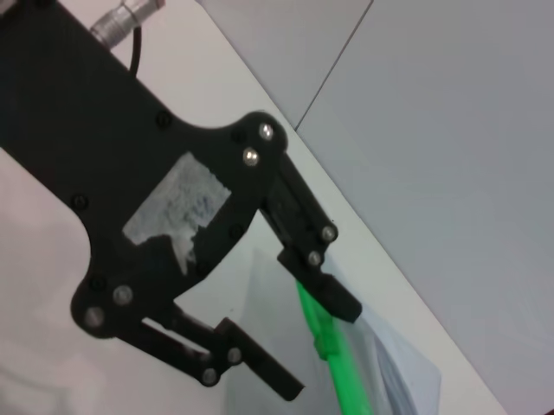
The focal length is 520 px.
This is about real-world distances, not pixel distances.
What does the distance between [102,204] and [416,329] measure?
403mm

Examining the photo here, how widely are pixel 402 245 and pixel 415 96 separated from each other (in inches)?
5.83

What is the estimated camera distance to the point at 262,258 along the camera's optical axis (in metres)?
0.44

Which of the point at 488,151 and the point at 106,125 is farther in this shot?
the point at 488,151

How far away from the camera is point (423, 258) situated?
50.6 cm

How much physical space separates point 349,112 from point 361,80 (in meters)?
0.04

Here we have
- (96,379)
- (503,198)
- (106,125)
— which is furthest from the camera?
(503,198)

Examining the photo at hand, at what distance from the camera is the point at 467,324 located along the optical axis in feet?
1.58

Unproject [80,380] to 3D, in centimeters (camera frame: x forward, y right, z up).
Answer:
(29.9, -11.5, -9.8)

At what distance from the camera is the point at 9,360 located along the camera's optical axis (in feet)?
0.95

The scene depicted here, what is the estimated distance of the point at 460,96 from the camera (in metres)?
0.44

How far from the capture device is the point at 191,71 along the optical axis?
0.59 m

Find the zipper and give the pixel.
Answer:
(345, 384)

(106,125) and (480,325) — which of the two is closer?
(106,125)

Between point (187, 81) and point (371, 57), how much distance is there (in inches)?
7.97

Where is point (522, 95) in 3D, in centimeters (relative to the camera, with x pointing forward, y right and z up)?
(39.7, 18.0, 8.5)

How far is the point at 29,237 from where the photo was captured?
1.143 ft

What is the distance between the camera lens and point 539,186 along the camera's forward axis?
15.83 inches
